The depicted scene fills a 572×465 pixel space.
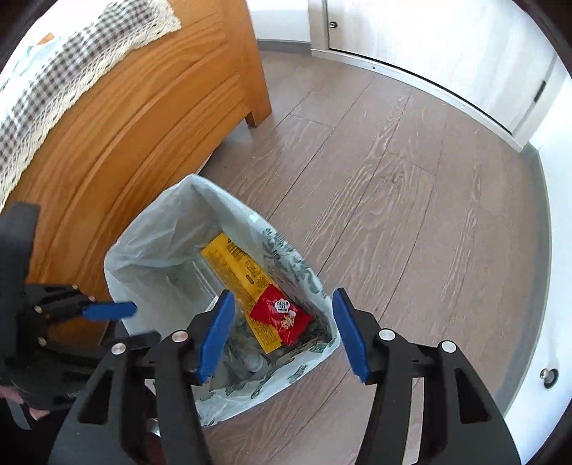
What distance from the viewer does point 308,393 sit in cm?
32.2

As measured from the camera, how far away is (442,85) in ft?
1.579

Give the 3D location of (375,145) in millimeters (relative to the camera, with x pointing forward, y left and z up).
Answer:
(478, -223, 225)

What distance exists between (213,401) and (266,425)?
9.20 inches

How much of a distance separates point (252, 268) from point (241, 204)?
0.537 ft

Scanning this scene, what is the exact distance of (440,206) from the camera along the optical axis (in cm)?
40.1

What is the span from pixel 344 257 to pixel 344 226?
0.203ft

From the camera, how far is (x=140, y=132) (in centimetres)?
27.0

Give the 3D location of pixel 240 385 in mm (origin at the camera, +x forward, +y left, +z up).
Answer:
(199, 49, -163)

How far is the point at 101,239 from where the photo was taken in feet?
0.954

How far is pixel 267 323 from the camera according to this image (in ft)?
1.064

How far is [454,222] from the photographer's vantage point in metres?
0.385

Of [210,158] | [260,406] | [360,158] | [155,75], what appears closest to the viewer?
[155,75]

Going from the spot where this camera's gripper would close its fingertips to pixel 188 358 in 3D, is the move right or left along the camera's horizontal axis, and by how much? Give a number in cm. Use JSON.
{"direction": "left", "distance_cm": 3.5}

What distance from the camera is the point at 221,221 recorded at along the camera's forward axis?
0.332 meters

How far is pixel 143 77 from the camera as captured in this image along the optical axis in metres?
0.211

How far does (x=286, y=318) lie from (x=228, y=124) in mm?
428

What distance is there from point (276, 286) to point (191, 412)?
1.024 feet

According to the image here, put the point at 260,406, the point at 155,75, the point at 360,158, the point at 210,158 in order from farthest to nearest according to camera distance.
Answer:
the point at 210,158, the point at 360,158, the point at 260,406, the point at 155,75

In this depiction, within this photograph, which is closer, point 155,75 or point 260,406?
point 155,75

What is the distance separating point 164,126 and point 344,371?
534 mm

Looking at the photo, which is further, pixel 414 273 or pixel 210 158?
pixel 210 158

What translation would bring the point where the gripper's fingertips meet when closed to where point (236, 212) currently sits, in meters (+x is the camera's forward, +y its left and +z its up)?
(0.110, 0.055, 0.064)

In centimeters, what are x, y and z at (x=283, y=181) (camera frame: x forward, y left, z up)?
(47.6, 0.2, 12.2)

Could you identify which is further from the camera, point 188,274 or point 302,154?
point 302,154

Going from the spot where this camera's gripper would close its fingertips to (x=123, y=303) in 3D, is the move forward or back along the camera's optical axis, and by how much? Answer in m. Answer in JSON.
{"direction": "forward", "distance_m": 0.034}

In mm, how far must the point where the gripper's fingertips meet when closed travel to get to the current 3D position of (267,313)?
218
